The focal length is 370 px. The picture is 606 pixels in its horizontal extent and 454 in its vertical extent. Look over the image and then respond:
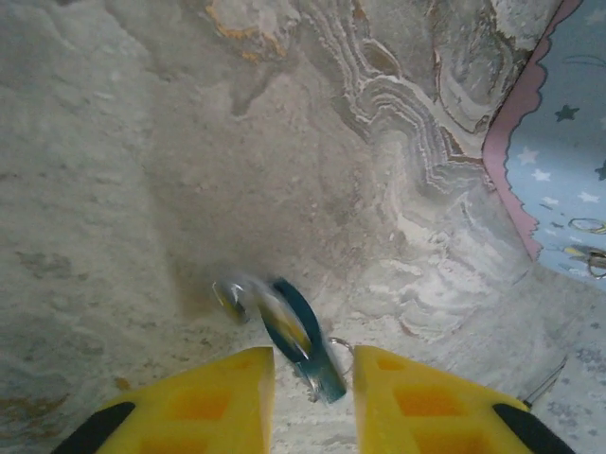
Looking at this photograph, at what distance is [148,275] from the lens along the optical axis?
0.074 metres

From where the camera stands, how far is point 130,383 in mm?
80

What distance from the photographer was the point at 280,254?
0.095m

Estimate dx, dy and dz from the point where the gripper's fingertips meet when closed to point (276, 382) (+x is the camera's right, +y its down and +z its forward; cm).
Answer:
(-1.1, 1.3, 2.2)

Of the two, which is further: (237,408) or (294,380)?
(294,380)

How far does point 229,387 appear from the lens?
7.0cm

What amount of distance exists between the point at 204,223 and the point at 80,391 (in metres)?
0.041

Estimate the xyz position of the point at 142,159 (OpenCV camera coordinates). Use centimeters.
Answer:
(-2.9, -1.2, 6.5)

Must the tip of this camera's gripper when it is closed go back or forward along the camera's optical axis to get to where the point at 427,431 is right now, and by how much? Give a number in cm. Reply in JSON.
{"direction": "back", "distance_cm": 3.6}

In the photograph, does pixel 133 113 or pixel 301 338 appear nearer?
pixel 133 113

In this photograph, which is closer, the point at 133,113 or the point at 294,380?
the point at 133,113

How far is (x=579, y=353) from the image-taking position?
25.79 inches

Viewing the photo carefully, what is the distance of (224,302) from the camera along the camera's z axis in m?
0.089

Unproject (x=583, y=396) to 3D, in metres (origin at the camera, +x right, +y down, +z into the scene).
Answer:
(0.488, 0.299, 0.649)

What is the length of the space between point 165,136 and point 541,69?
0.139 meters

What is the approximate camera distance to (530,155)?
135 mm

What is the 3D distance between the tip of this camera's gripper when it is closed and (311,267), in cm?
2.7

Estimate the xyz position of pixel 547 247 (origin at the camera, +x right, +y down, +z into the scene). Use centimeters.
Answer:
(13.5, 1.1, 20.7)

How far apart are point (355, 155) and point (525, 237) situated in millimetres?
166

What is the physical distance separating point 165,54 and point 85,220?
31mm

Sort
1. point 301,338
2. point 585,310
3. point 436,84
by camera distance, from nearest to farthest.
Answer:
point 301,338
point 436,84
point 585,310

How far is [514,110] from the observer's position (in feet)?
0.452

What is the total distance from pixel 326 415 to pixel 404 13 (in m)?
0.139

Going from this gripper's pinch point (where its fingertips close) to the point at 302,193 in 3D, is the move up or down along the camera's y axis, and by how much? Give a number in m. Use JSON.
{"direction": "up", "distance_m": 0.043}

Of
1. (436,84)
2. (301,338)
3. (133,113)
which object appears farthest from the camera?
(436,84)

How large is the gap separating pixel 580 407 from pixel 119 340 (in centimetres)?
83.3

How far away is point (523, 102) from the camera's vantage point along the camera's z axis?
13.7 cm
